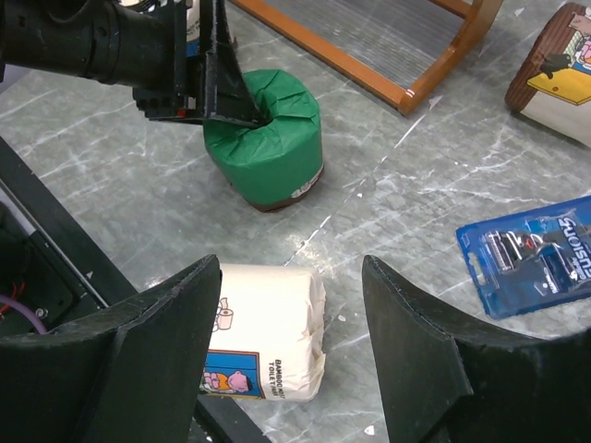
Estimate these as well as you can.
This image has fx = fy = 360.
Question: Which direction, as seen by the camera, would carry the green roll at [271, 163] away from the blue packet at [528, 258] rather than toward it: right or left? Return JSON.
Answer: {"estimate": "left"}

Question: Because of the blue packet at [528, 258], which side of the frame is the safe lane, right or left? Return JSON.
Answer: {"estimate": "left"}

